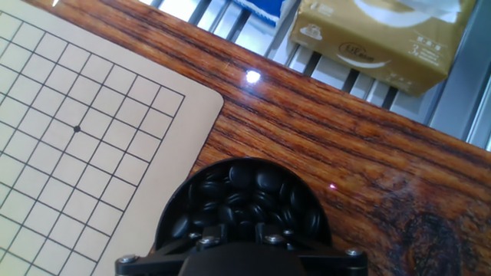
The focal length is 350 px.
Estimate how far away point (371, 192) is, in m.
0.309
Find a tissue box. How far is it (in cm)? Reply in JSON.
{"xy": [389, 39], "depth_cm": 27.9}
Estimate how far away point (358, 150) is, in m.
0.316
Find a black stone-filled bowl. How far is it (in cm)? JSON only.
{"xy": [244, 192], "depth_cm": 26.4}
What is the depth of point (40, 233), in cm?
28.8
